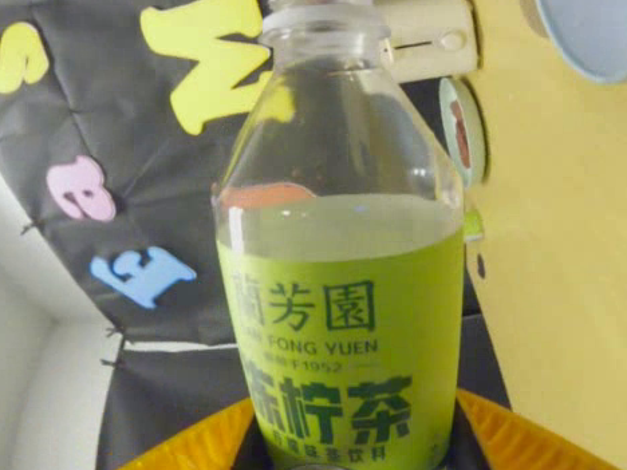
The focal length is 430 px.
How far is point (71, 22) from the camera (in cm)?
72.8
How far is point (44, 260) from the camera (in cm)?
150.0
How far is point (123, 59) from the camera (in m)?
0.807
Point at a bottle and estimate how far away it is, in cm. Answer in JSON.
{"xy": [339, 190], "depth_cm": 8.4}
